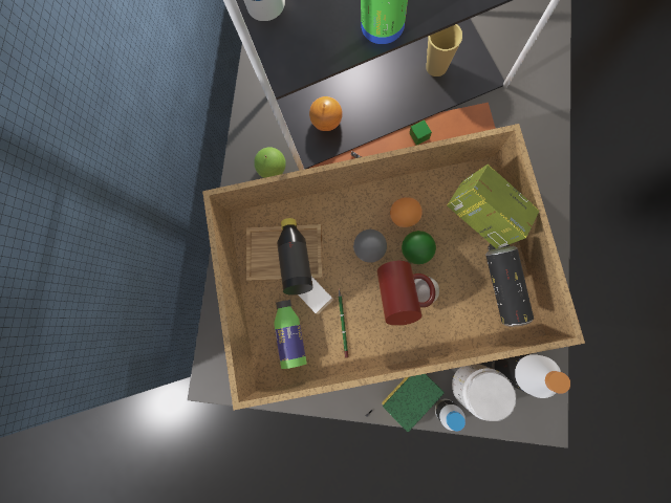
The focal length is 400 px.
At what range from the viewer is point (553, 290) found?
717 millimetres

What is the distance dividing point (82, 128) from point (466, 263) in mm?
728

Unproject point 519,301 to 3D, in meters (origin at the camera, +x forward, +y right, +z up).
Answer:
(0.685, 0.312, -0.084)

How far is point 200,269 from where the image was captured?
1.148m

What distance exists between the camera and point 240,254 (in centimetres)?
85.8

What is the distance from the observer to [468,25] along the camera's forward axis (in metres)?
0.907

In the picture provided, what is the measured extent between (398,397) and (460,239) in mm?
337

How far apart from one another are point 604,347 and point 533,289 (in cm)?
79.6

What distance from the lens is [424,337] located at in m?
0.801

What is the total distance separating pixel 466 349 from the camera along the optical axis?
0.791m

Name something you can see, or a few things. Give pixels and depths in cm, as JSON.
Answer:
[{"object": "cup", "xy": [442, 57], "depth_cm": 81.3}, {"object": "ball", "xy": [370, 245], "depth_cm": 77.3}, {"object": "jar", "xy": [484, 392], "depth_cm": 67.1}, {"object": "box", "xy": [494, 208], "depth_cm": 67.4}]

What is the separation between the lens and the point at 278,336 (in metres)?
0.779

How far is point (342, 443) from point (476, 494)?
45.9 cm

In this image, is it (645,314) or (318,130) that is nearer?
(318,130)

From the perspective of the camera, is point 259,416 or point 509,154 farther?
point 259,416

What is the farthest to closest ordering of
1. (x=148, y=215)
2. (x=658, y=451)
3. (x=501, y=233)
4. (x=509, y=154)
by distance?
(x=658, y=451) → (x=148, y=215) → (x=509, y=154) → (x=501, y=233)

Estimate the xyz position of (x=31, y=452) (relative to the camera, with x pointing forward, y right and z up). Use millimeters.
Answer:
(1439, -1082, -716)

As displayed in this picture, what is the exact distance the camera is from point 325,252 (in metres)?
0.845
